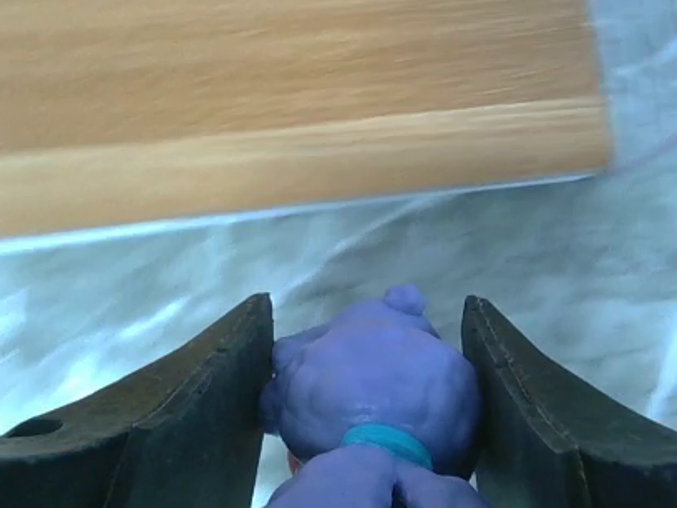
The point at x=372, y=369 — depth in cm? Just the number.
11.0
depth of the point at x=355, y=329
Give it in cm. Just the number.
12.0
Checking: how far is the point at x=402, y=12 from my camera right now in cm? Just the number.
16.9
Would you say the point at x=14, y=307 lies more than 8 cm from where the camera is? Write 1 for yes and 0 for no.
1
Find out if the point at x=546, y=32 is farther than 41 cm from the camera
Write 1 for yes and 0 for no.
0
